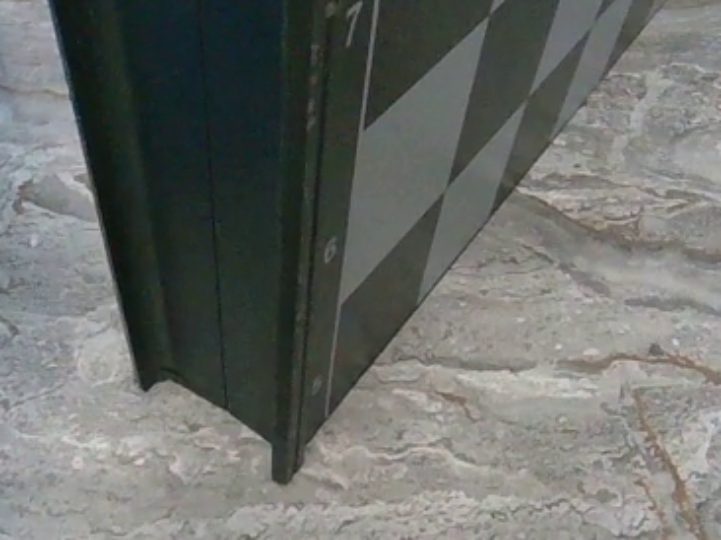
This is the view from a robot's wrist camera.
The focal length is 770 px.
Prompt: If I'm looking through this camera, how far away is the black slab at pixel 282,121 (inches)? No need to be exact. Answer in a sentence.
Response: From the viewpoint of this photo, the black slab at pixel 282,121 is 4 inches away.

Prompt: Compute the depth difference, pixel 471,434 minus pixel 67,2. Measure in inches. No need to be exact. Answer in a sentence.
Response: From the viewpoint, pixel 471,434 is farther than pixel 67,2 by approximately 3 inches.

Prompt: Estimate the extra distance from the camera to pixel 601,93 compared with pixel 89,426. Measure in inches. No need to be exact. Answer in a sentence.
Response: The extra depth of pixel 601,93 over pixel 89,426 is 4 inches.

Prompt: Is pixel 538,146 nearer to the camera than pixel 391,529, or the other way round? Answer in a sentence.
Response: Between pixel 391,529 and pixel 538,146, the one that comes first in depth is pixel 391,529.

